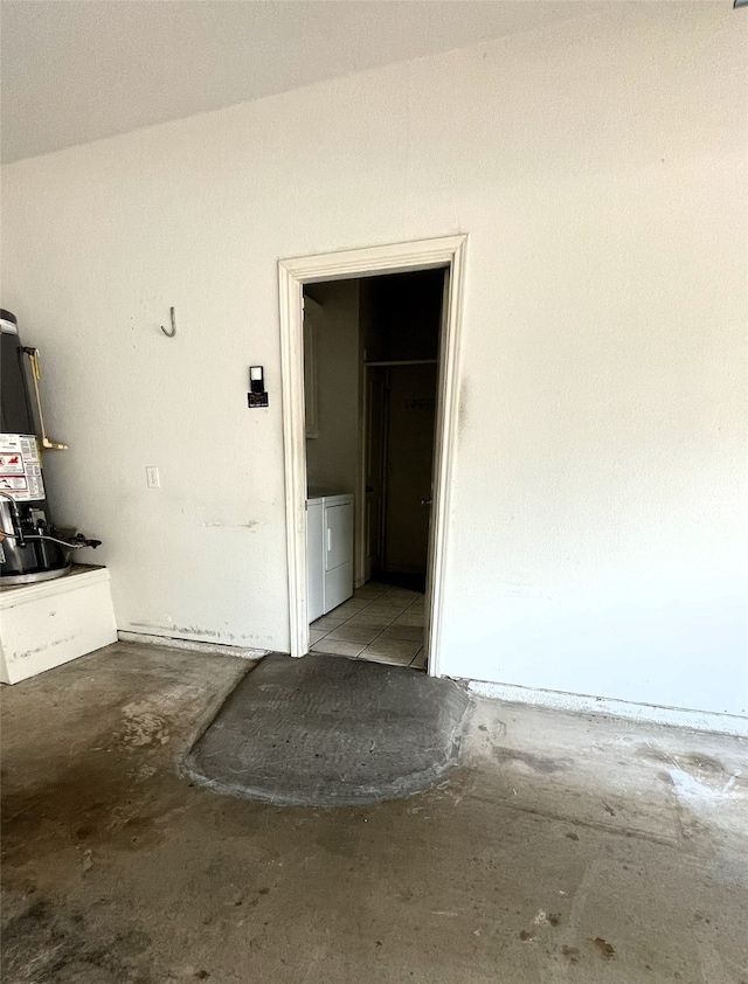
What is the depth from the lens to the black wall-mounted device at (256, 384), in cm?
203.1
